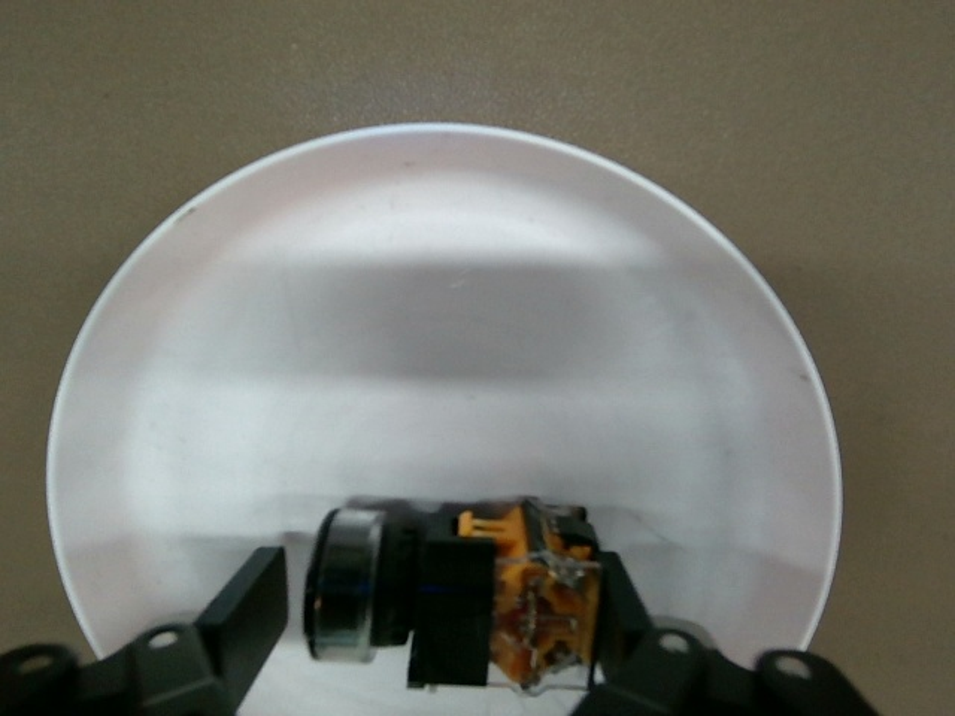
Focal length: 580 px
What distance is the orange switch at (455, 604) from the robot's fingertips?
36 mm
